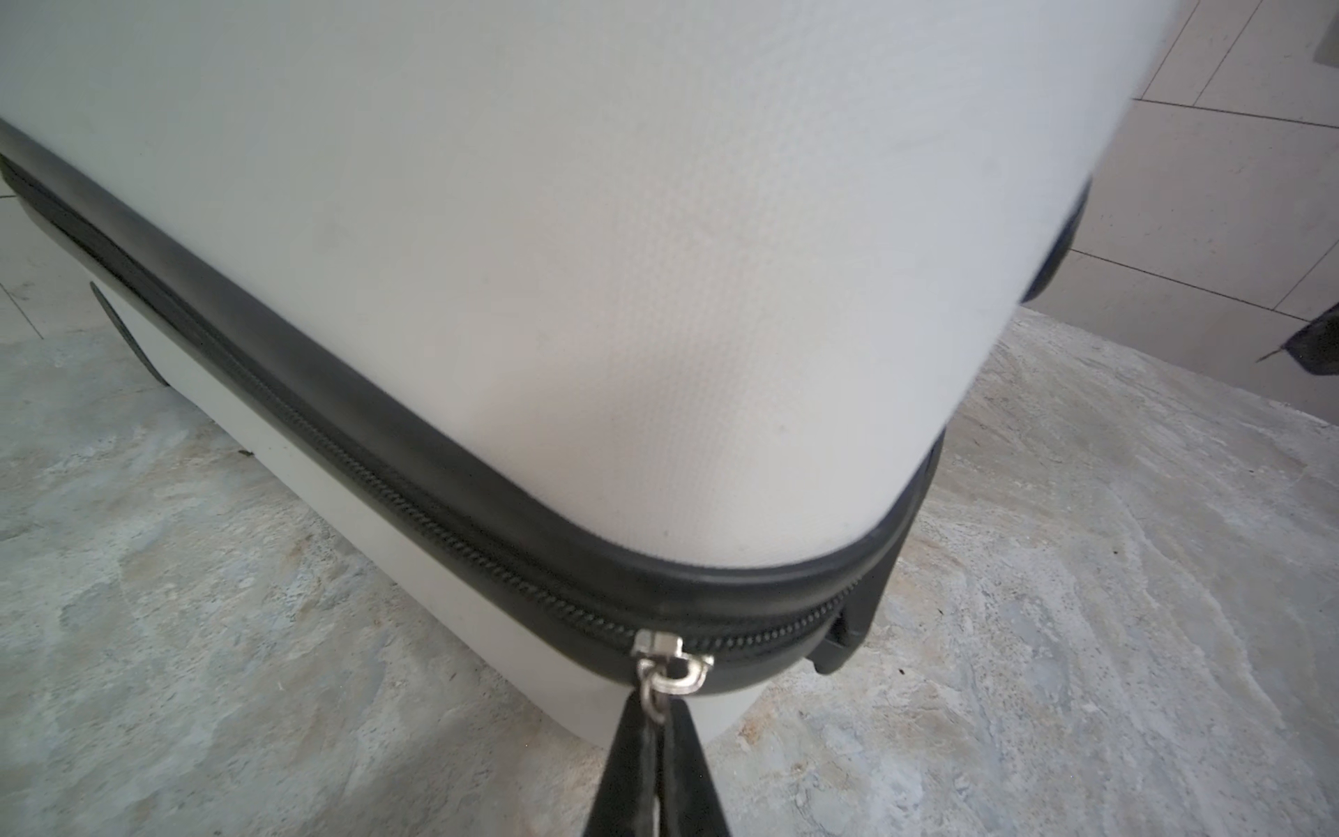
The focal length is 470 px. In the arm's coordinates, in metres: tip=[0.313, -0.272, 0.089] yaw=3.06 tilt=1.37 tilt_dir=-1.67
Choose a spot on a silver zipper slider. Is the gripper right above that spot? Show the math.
Silver zipper slider: pixel (657, 646)
Spot straight below the gripper: (644, 715)
Gap right in the picture ≈ 0.001 m
Gap up in the picture ≈ 0.002 m
Picture right, in the arm's axes = (cos(yaw), sin(yaw)) = (cos(3.06), sin(3.06)) = (-0.997, 0.082)
Picture up, in the arm's axes = (-sin(yaw), cos(yaw)) = (-0.082, -0.997)
Move = gap right × picture right + gap up × picture up = 0.001 × (-0.997, 0.082) + 0.002 × (-0.082, -0.997) = (-0.001, -0.002) m
Goal = tip + move = (0.313, -0.272) + (-0.001, -0.002) = (0.312, -0.274) m
Length of the move = √((-0.001)² + (-0.002)²) = 0.002 m
Lined up (within 0.02 m)? 0.002 < 0.02, so yes
